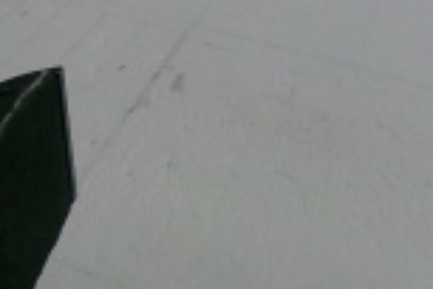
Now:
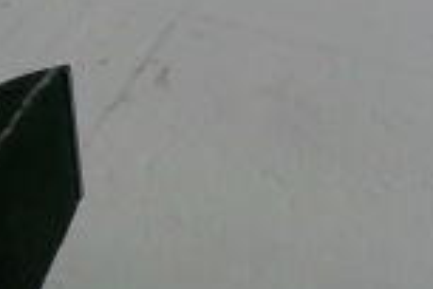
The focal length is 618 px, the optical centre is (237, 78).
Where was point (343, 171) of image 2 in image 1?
[351, 172]
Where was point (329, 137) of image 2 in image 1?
[337, 141]
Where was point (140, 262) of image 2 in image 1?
[163, 252]
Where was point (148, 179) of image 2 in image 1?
[168, 177]
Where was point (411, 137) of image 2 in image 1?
[413, 142]
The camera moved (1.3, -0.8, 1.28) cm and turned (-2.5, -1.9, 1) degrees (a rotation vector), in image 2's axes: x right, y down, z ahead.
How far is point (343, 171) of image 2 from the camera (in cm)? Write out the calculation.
In image 1: (351, 172)
Lens distortion: small
Corrected for the turn = (351, 172) rotated by (2.5, 1.9, -1) degrees = (373, 143)
Disparity in x = 373 − 343 = 30 px
Pixels from centre = 373 − 237 = 136 px
Depth = (focal length × move right − pixels from centre × move ahead) ÷ disparity = (618 × 1.3 − 136 × 1.28) ÷ 30 = (803.4 − 174.08) ÷ 30 = 629.32 ÷ 30 = 21.0 cm
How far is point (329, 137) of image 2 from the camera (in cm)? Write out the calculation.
In image 1: (337, 141)
Lens distortion: small
Corrected for the turn = (337, 141) rotated by (2.5, 1.9, -1) degrees = (359, 112)
Disparity in x = 359 − 329 = 30 px
Pixels from centre = 359 − 237 = 122 px
Depth = (focal length × move right − pixels from centre × move ahead) ÷ disparity = (618 × 1.3 − 122 × 1.28) ÷ 30 = (803.4 − 156.16) ÷ 30 = 647.24 ÷ 30 = 21.6 cm
